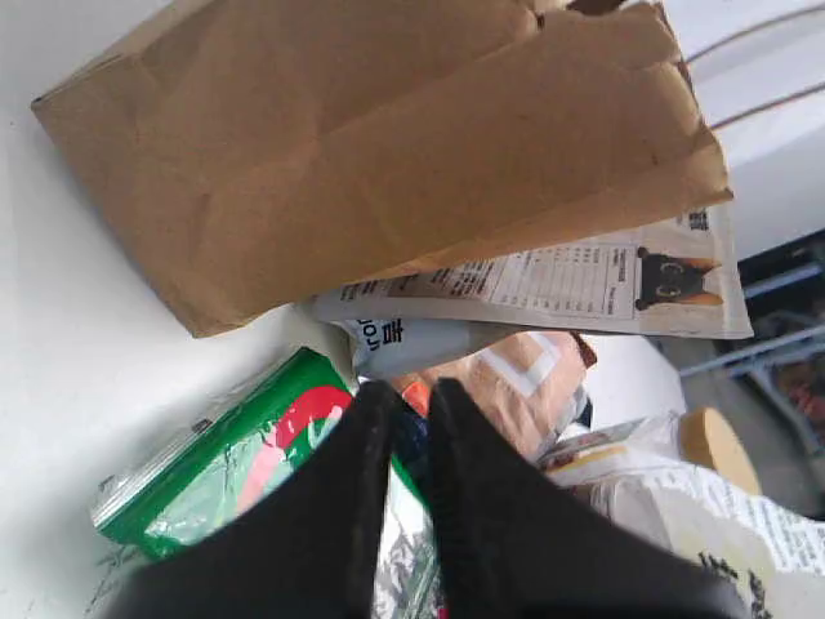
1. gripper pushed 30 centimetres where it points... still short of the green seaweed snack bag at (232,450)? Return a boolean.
False
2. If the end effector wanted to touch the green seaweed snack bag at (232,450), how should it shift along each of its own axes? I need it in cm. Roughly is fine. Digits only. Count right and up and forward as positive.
[-8, -10, 14]
